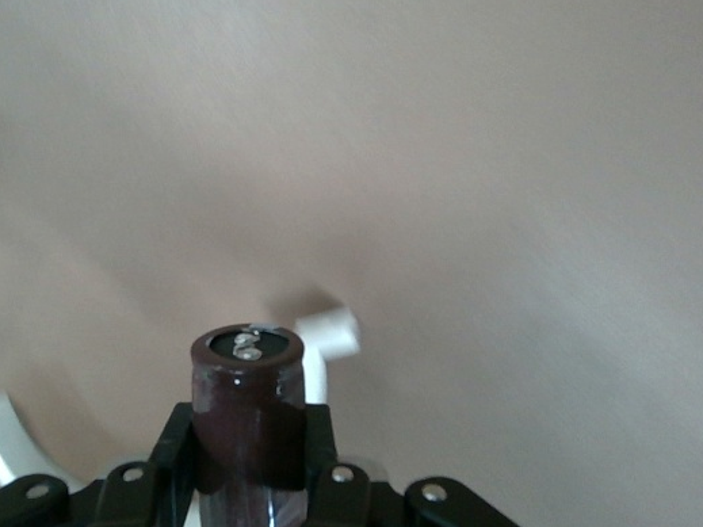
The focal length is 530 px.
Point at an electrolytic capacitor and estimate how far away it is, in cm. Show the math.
Pixel: (244, 443)
Edges: (201, 449), (306, 447)
Apparent span = √((306 - 201)² + (449 - 447)²) = 105 px
Physical span ≈ 2.7 cm
Distance from the camera = focal length · physical span / apparent span = 530 · 2.7 / 105 = 13.6 cm
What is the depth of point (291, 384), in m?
0.132
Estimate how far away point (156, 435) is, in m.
0.258
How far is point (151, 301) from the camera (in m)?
0.242
